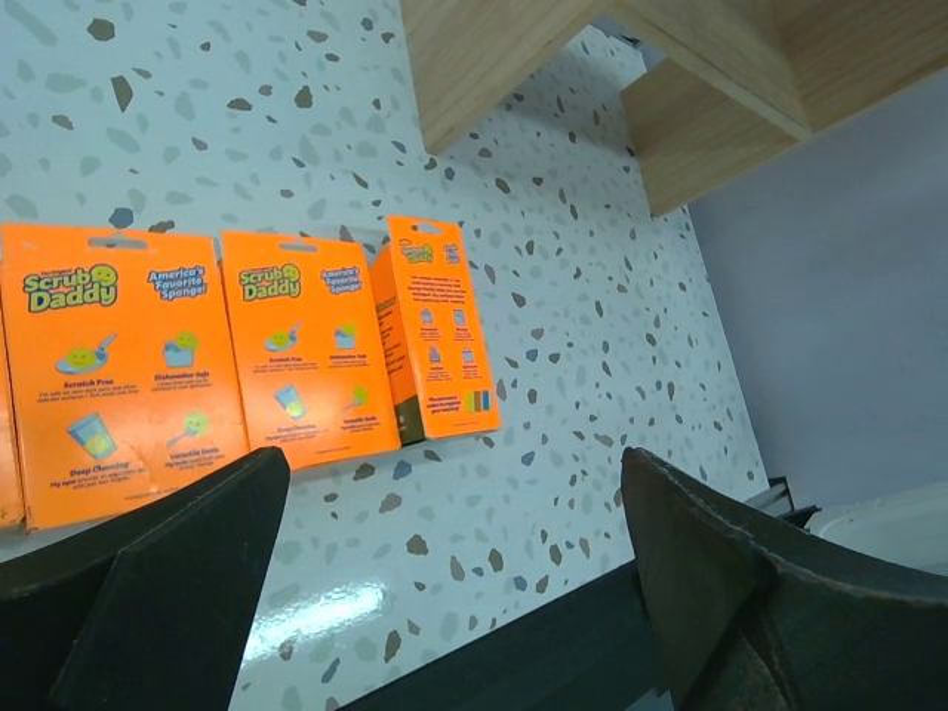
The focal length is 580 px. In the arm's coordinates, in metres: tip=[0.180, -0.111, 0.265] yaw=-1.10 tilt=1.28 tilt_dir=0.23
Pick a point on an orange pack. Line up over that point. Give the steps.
Orange pack: at (126, 393)
Going straight down, the gripper lands at: (190, 519)
Offset right in the image ~ -0.051 m
Offset up in the image ~ 0.057 m
Image right, in the arm's axes = (cos(yaw), sin(yaw)) = (cos(-1.10), sin(-1.10)) = (0.454, -0.891)
Image up, in the arm's axes = (-sin(yaw), cos(yaw)) = (0.891, 0.454)
Move = offset right * image right + offset up * image up = -0.051 * (0.454, -0.891) + 0.057 * (0.891, 0.454) = (0.028, 0.071) m
Target = tip + move = (0.180, -0.111) + (0.028, 0.071) = (0.208, -0.040) m
Distance to move = sqrt(0.028**2 + 0.071**2) = 0.076 m
Lined up to begin with (within 0.02 m)? 0.076 >= 0.02, so no
